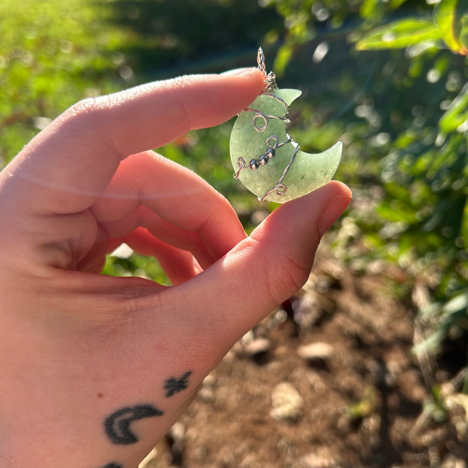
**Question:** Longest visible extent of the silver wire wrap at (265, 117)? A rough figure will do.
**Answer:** 4cm.

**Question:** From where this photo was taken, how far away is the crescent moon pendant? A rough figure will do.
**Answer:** 20cm.

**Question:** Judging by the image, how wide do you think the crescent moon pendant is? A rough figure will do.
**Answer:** 3cm.

